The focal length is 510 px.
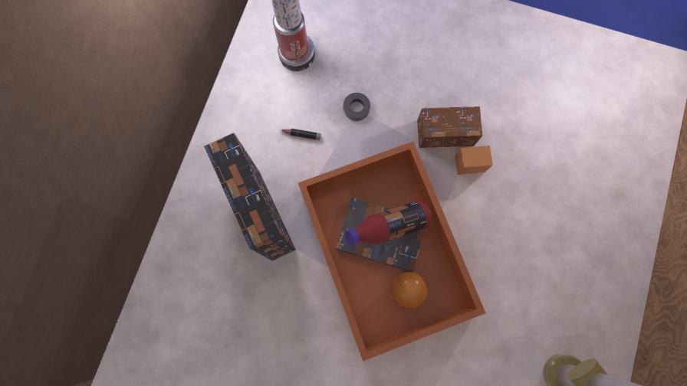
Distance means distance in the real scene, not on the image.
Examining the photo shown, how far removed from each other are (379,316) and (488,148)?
42.8cm

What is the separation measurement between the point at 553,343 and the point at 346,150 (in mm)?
604

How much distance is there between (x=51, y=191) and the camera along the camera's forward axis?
2.786 ft

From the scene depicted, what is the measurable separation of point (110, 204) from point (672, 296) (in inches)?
44.98

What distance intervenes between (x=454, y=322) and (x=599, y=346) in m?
0.331

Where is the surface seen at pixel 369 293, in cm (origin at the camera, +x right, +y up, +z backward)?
(5.6, -21.5, -108.5)

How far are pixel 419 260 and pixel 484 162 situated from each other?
25.0 centimetres

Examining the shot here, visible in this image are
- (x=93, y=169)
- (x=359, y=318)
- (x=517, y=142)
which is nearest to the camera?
(x=93, y=169)

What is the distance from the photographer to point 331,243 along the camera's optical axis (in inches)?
43.64

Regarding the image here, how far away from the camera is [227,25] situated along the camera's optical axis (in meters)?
1.354

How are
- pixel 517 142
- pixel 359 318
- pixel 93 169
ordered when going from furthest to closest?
pixel 517 142
pixel 359 318
pixel 93 169

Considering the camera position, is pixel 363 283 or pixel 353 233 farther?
pixel 363 283

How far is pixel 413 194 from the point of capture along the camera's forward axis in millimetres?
1131

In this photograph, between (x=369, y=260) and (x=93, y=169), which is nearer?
(x=93, y=169)

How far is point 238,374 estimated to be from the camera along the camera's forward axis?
1056mm

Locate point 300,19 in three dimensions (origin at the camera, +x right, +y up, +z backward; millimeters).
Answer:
(-88, 353, -1037)

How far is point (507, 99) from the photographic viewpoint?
1181 millimetres

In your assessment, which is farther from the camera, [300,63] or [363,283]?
[300,63]

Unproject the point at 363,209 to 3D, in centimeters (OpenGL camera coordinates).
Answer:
(4.4, -3.6, -110.8)

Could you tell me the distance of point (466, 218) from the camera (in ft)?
3.684

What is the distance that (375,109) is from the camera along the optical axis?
117.7cm

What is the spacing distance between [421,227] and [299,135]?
1.127 ft

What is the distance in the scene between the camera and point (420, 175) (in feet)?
3.509
